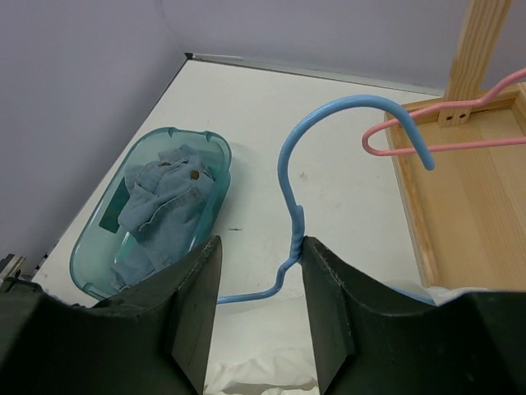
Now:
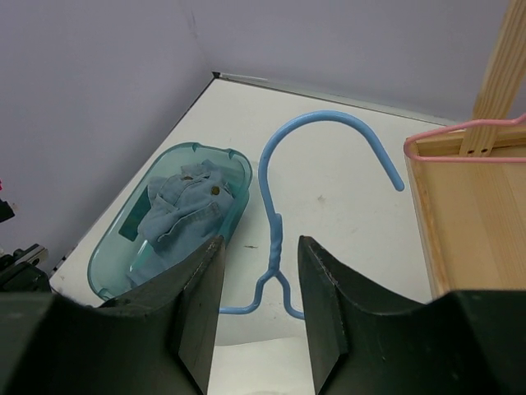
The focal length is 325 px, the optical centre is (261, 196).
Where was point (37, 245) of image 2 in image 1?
moved
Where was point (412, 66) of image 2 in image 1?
[387, 33]
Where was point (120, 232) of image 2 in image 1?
[100, 225]
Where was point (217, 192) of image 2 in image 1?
[197, 177]
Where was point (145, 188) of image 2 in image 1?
[123, 178]
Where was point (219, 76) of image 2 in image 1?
[191, 57]
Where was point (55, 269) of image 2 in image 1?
[37, 268]
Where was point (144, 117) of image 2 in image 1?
[116, 104]
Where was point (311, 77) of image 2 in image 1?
[287, 52]
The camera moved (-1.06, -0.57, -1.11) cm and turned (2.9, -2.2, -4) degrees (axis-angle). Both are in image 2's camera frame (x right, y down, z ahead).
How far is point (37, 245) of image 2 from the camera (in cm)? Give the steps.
Same point in image 1: it moved, so can't triangulate
Depth by eye ≈ 22.2 cm
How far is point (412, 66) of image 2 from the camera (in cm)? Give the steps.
Same point in image 1: (387, 33)
Lens distortion: small
Without the rotation = (387, 33) rotated by (-2.9, 2.2, 4) degrees = (409, 60)
Shift in y = 60 - 66 = -6 px, too small to triangulate
Depth by eye ≈ 64.5 cm
